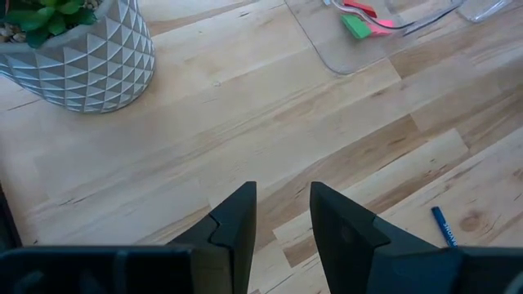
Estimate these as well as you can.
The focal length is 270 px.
Query: Check whether the yellow-green eraser lies right of the TCP.
Result: yes
Query: the plant @ (44, 17) less than 20 in from the end effector fingertips
Result: yes
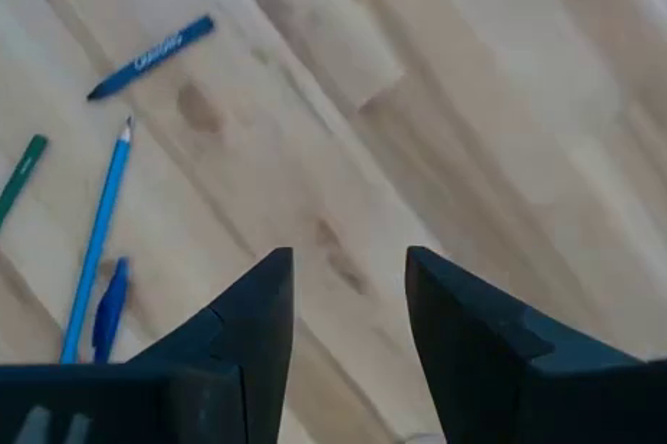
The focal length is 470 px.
Query: Check whether the blue pen @ (201, 28) lies right of the TCP.
Result: no
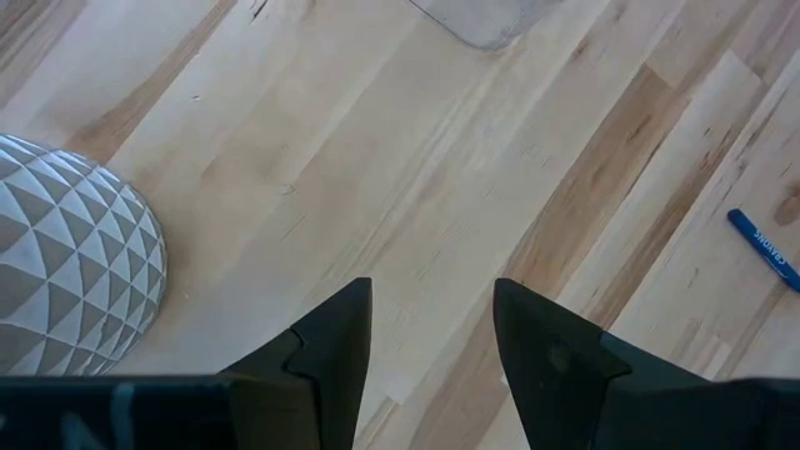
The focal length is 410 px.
Query: Check whether the white patterned plant pot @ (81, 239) lies right of the TCP.
Result: no
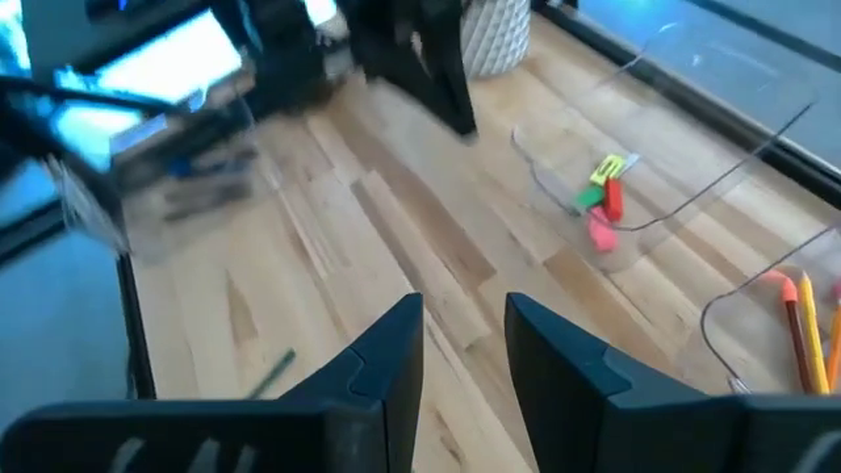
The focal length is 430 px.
Query: Check whether the pencil @ (807, 296) lies right of the TCP.
Result: yes
